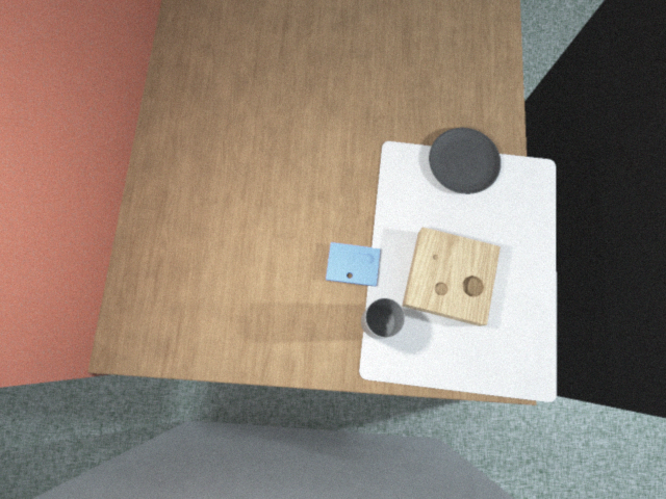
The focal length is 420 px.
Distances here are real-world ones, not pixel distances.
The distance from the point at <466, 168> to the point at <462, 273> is 28.5 cm.
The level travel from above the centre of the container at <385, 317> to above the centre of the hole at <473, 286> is 22.5 cm.
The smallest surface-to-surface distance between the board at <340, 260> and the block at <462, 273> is 7.0 cm.
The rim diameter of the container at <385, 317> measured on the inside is 7.8 cm.
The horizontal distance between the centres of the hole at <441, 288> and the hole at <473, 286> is 7.3 cm.
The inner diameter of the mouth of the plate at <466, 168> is 17.4 cm.
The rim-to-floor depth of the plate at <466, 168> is 1.0 cm.
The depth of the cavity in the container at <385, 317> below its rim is 12.6 cm.
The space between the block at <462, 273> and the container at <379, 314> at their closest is 2.8 cm.
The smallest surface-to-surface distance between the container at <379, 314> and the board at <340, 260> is 4.3 cm.
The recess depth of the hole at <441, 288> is 1.2 cm.
